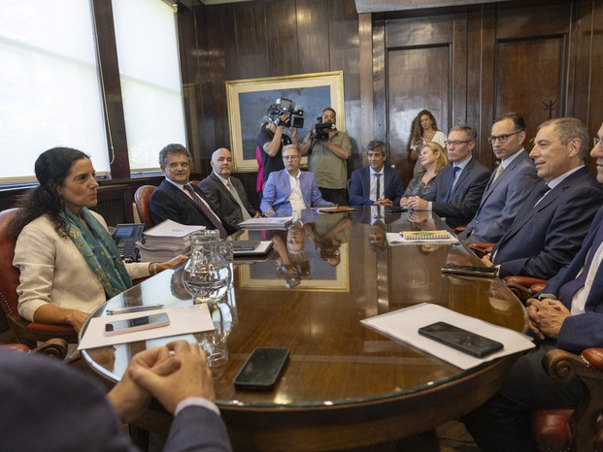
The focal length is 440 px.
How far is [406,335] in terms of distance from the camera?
92cm

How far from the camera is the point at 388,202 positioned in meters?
3.89

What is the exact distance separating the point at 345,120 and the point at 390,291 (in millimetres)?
4650

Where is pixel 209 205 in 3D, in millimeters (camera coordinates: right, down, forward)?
(-655, -149, 3149)

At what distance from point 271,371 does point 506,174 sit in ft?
8.04

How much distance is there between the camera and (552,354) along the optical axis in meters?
1.00

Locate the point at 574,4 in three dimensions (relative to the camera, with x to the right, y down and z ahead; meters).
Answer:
(3.07, -2.49, 4.88)

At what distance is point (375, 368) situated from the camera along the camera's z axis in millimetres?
796

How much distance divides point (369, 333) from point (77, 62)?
3.61 metres

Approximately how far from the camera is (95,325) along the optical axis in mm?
1081

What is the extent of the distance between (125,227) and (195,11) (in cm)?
429

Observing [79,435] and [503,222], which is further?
[503,222]

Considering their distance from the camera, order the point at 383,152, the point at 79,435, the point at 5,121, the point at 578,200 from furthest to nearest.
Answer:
the point at 383,152
the point at 5,121
the point at 578,200
the point at 79,435

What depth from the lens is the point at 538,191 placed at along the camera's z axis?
7.57 feet

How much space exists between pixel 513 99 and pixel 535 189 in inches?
130

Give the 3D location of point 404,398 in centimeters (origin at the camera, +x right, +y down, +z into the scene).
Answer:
(17, 28, 71)

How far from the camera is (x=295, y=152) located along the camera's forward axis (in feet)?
12.7

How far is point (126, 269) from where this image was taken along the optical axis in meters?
2.07

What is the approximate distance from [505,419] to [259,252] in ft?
3.45

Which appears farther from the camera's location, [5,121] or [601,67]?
[601,67]

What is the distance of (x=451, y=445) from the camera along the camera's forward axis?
171 centimetres

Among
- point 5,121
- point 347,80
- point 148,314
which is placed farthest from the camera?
point 347,80

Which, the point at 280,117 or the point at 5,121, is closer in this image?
the point at 5,121
